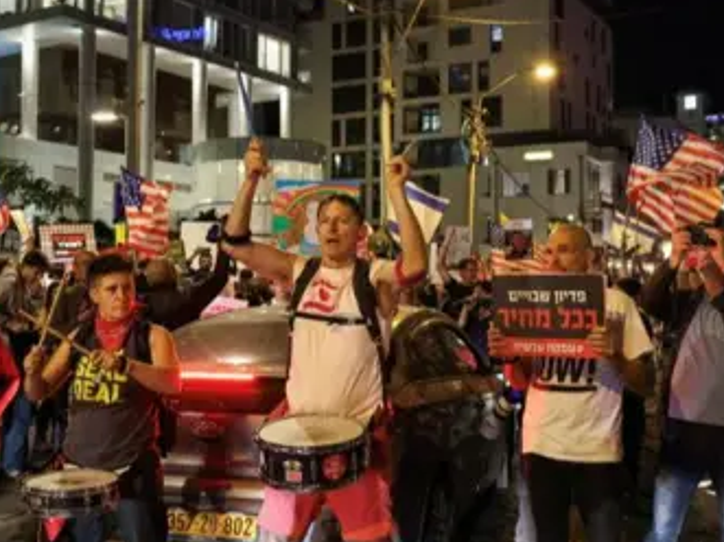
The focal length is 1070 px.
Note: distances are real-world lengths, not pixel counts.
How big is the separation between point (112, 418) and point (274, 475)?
90 centimetres

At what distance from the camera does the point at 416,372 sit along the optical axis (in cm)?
609

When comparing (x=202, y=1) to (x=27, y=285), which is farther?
(x=202, y=1)

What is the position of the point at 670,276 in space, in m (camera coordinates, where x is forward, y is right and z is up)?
(5.38, 1.56, -0.03)

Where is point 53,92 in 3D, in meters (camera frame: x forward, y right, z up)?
(57.52, -16.55, 9.56)

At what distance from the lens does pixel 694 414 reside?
536 centimetres

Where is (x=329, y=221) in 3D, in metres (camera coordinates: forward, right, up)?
(4.79, -0.15, 0.22)

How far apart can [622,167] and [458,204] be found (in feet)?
46.6

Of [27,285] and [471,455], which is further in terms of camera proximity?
[27,285]

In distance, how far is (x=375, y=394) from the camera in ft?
15.9

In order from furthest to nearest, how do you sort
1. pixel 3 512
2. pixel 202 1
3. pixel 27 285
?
pixel 202 1 → pixel 27 285 → pixel 3 512

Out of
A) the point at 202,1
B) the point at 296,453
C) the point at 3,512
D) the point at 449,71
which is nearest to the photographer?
the point at 296,453

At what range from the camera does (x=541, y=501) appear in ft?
15.6

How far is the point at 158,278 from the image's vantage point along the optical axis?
774 cm

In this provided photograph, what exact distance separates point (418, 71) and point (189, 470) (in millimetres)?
71378

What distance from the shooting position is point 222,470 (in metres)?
5.65

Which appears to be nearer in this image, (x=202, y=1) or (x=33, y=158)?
(x=33, y=158)

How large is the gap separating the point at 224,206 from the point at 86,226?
32642 mm

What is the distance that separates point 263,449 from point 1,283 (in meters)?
7.36

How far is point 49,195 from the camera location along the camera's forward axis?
4028cm

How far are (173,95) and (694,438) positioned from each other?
63563 mm

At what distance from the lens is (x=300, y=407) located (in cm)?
480

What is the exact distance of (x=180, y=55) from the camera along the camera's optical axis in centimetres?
5815
